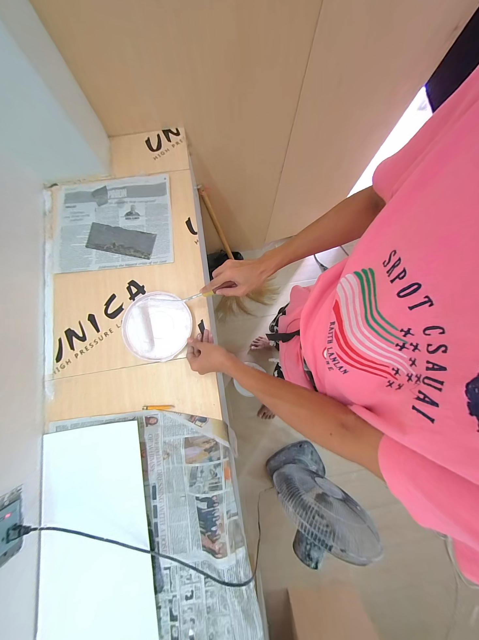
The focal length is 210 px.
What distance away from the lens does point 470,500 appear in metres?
0.169

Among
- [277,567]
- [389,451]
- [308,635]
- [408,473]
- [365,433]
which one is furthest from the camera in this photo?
[277,567]

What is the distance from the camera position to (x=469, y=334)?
0.554ft

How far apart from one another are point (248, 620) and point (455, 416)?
2.087ft

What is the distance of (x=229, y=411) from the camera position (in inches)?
48.63

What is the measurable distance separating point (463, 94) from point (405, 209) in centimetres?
9.4

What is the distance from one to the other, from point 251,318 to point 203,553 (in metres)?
1.096

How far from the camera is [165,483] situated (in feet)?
1.595

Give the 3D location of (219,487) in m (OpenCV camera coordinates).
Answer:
(-0.046, 0.377, 0.474)

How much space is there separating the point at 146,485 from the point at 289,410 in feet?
1.335

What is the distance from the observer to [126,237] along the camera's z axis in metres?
0.584

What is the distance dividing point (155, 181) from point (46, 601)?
966 millimetres

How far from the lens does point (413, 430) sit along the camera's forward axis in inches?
7.76

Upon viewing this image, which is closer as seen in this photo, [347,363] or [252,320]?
[347,363]

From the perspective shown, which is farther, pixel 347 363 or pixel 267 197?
pixel 267 197

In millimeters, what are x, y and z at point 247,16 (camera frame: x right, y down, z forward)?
(17, -640, 445)

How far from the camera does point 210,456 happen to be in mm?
485

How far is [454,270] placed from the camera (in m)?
0.176

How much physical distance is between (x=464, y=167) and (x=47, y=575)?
878mm

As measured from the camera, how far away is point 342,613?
3.480ft

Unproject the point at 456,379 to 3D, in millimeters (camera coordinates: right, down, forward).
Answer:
(180, 49, 174)

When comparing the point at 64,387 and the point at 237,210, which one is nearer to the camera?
the point at 64,387

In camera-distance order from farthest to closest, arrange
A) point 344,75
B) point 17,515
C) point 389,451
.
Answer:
1. point 344,75
2. point 17,515
3. point 389,451
